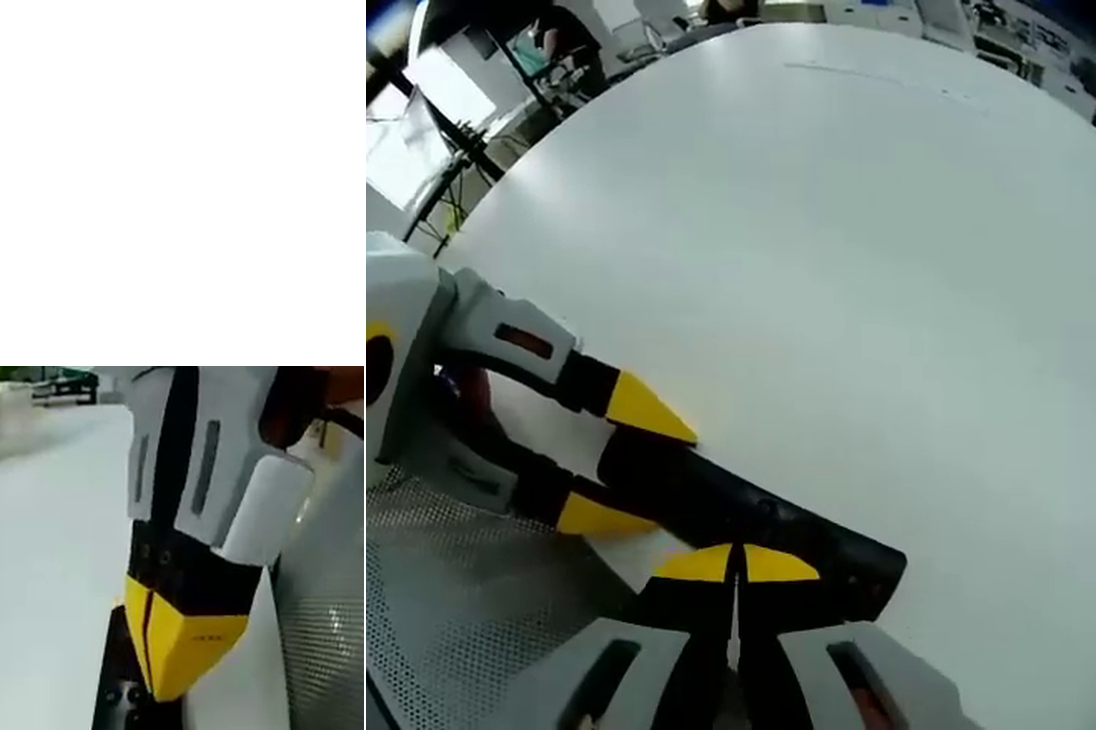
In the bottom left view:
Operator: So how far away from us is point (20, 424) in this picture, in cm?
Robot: 59.0 centimeters
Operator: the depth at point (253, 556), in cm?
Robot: 10.0 centimeters
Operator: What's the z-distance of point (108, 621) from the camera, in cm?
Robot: 20.4 centimeters
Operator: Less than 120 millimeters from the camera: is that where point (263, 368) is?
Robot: yes
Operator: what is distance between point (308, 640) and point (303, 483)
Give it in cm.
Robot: 13.7 centimeters
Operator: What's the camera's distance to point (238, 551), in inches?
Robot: 3.9 inches
